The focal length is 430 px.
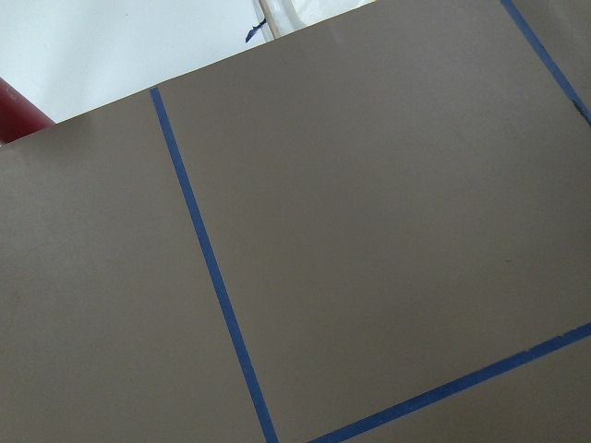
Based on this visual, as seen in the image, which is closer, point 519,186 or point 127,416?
point 127,416

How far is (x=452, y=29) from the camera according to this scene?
475 millimetres

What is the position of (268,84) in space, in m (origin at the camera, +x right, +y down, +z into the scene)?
(-0.030, -0.155, 0.477)

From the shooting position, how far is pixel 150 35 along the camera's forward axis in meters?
0.625

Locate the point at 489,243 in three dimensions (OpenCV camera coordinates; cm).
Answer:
(18.5, 1.9, 40.8)

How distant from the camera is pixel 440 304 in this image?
396 millimetres

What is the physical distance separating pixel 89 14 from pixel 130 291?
474mm

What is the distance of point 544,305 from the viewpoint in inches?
15.25

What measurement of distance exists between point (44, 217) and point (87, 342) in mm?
145

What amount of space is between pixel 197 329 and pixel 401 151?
270mm

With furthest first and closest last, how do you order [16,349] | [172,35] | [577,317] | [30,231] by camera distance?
[172,35], [30,231], [16,349], [577,317]

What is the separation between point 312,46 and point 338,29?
37 millimetres

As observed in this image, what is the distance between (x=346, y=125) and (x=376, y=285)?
171 millimetres

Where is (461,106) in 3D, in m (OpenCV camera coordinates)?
(0.174, -0.123, 0.449)

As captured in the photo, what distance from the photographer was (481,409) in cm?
36.9

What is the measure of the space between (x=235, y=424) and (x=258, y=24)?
0.506 m

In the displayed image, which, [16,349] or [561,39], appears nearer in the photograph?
[16,349]

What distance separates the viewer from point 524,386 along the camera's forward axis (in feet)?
1.215

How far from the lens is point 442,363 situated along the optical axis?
38.2 centimetres

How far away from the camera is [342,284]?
16.10 inches

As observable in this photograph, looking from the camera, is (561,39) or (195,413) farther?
(561,39)

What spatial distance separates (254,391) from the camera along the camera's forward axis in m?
0.389

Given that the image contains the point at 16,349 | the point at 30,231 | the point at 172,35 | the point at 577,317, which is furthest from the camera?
the point at 172,35
